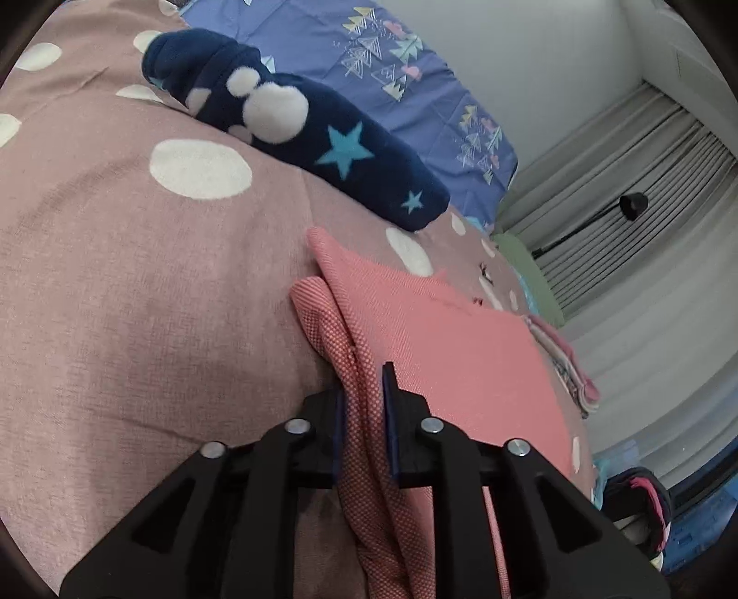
Question: Which would the camera see as farther away: the spot at pixel (x=395, y=222) or the spot at pixel (x=565, y=365)?
Answer: The spot at pixel (x=565, y=365), by depth.

Question: Say the depth of the spot at pixel (x=212, y=438). A rough figure will do.
Answer: Around 8 centimeters.

Question: Find the real distance, not the image one, between the spot at pixel (x=565, y=365) and the spot at pixel (x=380, y=261). A rough figure will do.
Answer: roughly 59 centimeters

Question: Estimate how far from the lens the spot at pixel (x=491, y=192) is. A rough figure will do.
Answer: About 117 centimeters from the camera.

Question: nearer the camera? the spot at pixel (x=380, y=437) or the spot at pixel (x=380, y=261)
Answer: The spot at pixel (x=380, y=437).

Question: What's the 3D distance the spot at pixel (x=212, y=438) to the spot at pixel (x=395, y=222)? A rough figure will do.
Answer: The distance is about 29 centimeters.

Question: Checking: how far is the spot at pixel (x=379, y=227) from the spot at pixel (x=380, y=437)? A rough figure will do.
Answer: They're about 20 centimeters apart.

Question: depth from camera for the spot at pixel (x=379, y=227)
A rough figure will do.
Answer: Approximately 26 centimeters.

